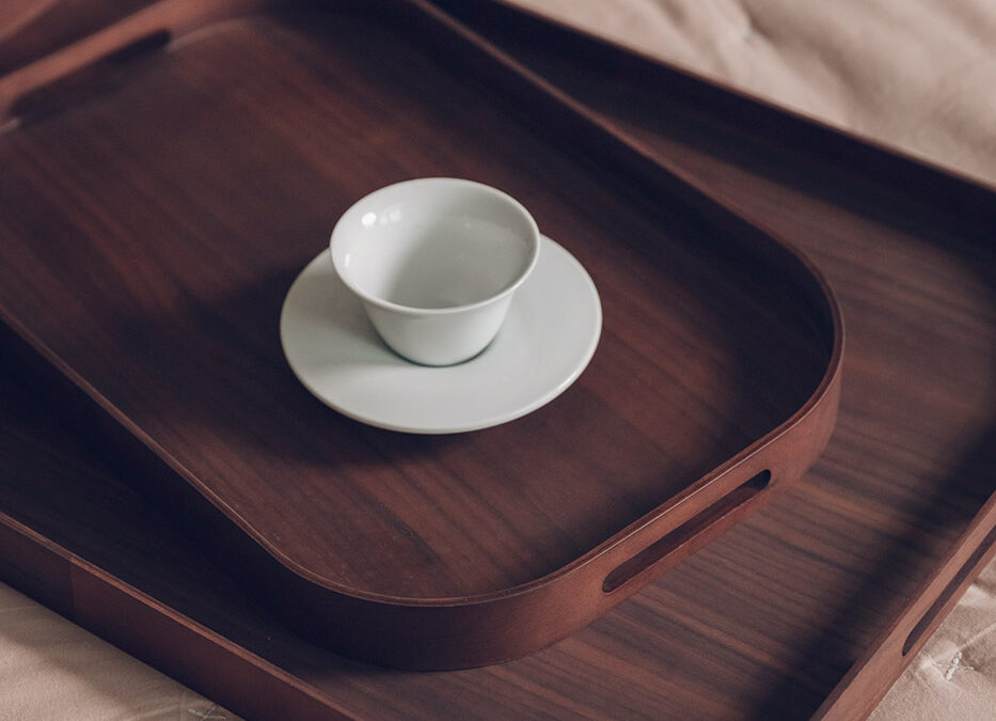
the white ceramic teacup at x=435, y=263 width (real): 8.6cm
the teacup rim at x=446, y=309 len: 8.3cm
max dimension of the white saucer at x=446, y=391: 12.7cm
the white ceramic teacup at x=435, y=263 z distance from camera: 83.5cm
